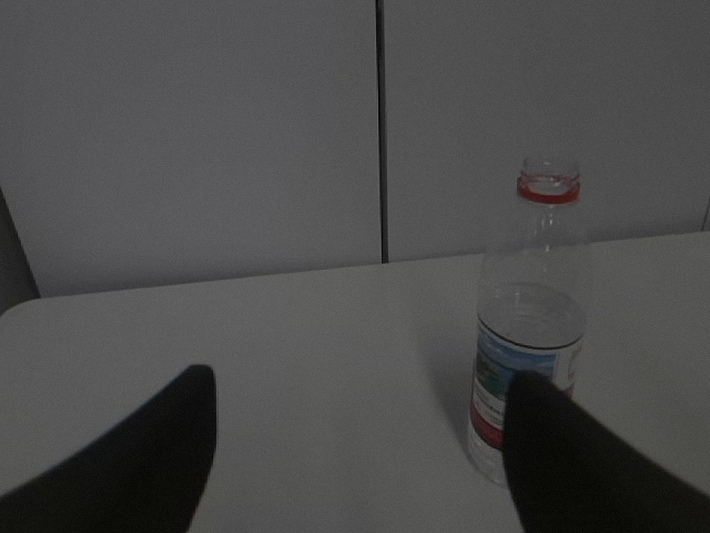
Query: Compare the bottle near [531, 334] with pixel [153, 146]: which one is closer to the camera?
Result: The bottle near [531, 334].
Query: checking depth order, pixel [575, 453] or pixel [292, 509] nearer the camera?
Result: Pixel [575, 453].
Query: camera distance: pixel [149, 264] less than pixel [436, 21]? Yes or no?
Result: No.
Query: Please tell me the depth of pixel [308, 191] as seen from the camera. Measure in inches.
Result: ~22.7 inches.
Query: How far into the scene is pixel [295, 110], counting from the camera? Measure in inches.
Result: ~21.0 inches.
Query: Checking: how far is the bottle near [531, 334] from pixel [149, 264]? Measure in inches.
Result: ~17.4 inches.
